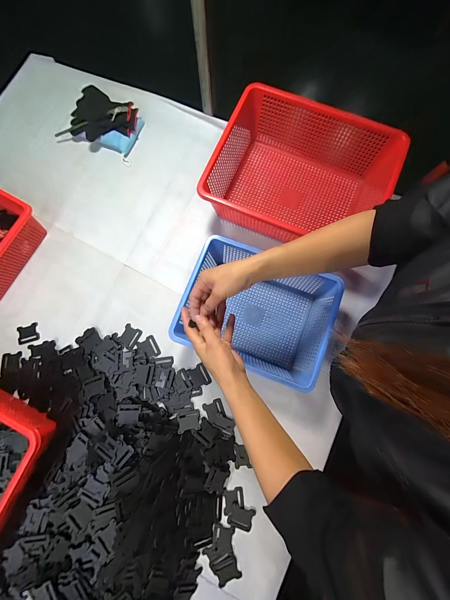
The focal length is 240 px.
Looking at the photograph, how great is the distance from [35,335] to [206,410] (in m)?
0.450

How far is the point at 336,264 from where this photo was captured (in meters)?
0.370

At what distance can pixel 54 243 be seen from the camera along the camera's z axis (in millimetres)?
627

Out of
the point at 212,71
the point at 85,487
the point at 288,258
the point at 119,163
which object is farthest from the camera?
the point at 119,163

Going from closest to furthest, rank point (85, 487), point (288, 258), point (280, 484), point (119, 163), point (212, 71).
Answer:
point (280, 484) < point (288, 258) < point (85, 487) < point (212, 71) < point (119, 163)

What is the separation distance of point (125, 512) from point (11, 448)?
0.819 ft

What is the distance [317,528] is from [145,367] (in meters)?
0.424

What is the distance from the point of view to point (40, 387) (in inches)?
22.01

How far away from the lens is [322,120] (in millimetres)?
577

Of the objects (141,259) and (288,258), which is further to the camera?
(141,259)

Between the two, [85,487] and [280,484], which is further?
[85,487]

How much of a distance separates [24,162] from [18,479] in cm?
73.5

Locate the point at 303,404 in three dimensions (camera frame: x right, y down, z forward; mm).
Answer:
(175, 235, 541)

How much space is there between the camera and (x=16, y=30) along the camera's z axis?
24.12 inches

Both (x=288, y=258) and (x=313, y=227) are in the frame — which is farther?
(x=313, y=227)

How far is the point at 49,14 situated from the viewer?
54.1cm

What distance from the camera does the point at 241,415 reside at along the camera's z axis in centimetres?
31.7

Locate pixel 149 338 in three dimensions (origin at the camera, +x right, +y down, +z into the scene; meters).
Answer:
(-0.182, 0.093, 0.580)

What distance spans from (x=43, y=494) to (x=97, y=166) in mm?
773

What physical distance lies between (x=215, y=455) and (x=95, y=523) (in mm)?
247

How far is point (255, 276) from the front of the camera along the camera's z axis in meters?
0.365

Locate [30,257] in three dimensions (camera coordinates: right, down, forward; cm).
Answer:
(-49.8, -10.8, 61.7)

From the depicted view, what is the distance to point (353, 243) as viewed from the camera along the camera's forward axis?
0.352 metres
